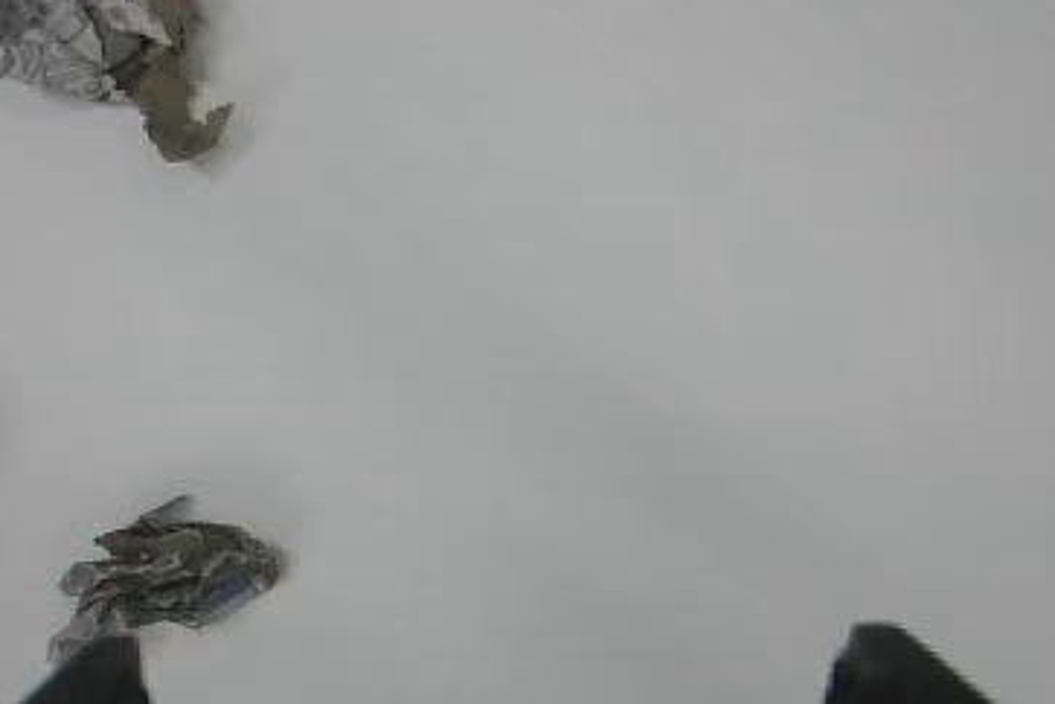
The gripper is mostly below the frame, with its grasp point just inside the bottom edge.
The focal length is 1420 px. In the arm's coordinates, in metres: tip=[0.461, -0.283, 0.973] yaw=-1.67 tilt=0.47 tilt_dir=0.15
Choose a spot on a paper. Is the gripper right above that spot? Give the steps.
Paper: pixel (91, 27)
Going straight down, the gripper lands at: (573, 511)
Offset right in the image: about -0.108 m
Offset up in the image: about 0.110 m
Image right, in the arm's axes = (cos(yaw), sin(yaw)) = (cos(-1.67), sin(-1.67)) = (-0.099, -0.995)
Image up, in the arm's axes = (-sin(yaw), cos(yaw)) = (0.995, -0.099)
Move = offset right * image right + offset up * image up = -0.108 * (-0.099, -0.995) + 0.110 * (0.995, -0.099) = (0.120, 0.097) m
Target = tip + move = (0.461, -0.283) + (0.120, 0.097) = (0.581, -0.186) m
Length of the move = sqrt(0.120^2 + 0.097^2) = 0.154 m
Lined up (within 0.02 m)? 0.154 >= 0.02, so no
